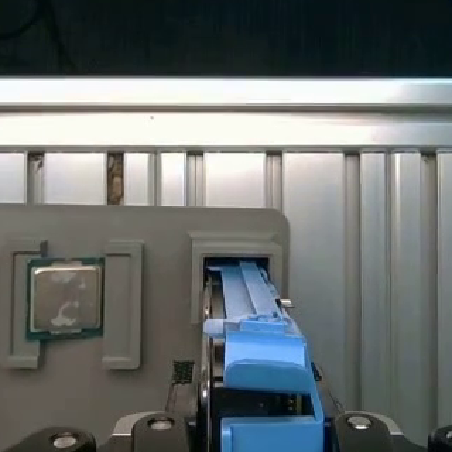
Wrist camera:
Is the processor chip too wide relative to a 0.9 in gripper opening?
Yes.
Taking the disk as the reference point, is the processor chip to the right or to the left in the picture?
left
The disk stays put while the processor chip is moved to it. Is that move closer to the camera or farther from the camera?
closer
